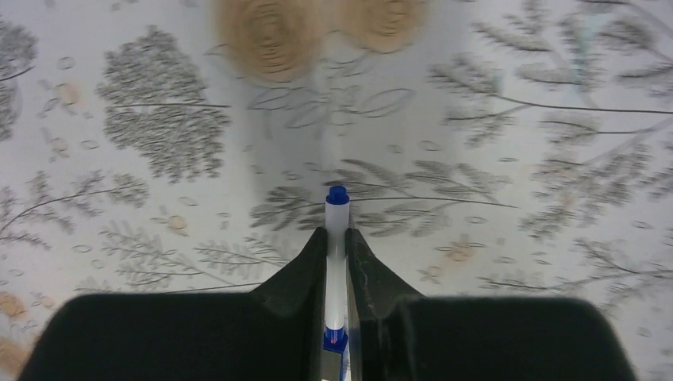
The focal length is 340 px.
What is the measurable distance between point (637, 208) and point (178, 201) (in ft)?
0.624

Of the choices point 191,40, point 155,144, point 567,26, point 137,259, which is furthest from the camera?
point 137,259

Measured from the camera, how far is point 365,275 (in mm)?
93

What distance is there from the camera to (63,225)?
178 millimetres

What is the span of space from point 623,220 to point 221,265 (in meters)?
0.175

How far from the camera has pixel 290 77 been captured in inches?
5.10

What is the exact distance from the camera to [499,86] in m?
0.119

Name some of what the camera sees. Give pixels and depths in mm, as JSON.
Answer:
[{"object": "white pen", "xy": [336, 214], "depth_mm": 136}]

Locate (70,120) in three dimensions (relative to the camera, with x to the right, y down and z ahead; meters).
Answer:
(-0.121, -0.033, 0.152)

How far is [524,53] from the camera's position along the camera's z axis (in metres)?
0.114

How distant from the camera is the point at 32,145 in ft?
0.528

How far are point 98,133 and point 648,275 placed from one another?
9.49 inches

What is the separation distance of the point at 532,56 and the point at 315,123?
7.9cm

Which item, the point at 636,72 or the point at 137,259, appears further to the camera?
the point at 137,259

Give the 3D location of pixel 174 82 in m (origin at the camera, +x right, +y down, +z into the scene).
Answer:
(-0.067, -0.045, 0.138)

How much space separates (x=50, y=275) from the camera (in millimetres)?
195

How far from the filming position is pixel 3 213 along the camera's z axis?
0.595 feet

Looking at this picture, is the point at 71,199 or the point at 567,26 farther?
the point at 71,199
